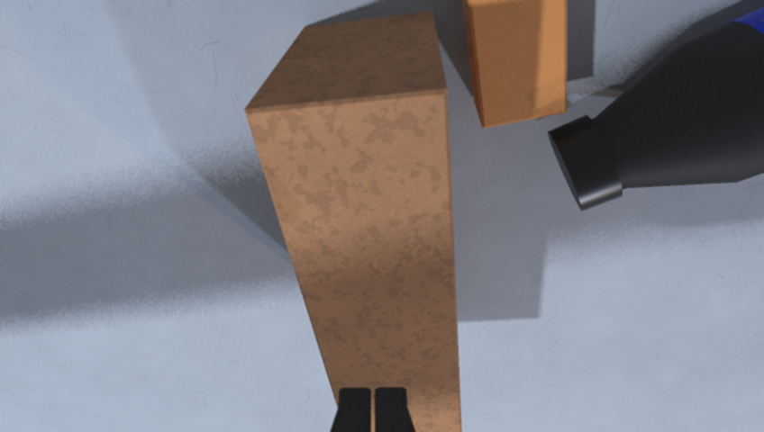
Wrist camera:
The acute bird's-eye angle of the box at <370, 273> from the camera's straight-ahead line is 11°.
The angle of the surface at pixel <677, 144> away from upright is 63°.
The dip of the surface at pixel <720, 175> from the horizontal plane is 34°.
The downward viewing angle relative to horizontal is 54°.
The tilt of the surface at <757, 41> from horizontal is 68°.
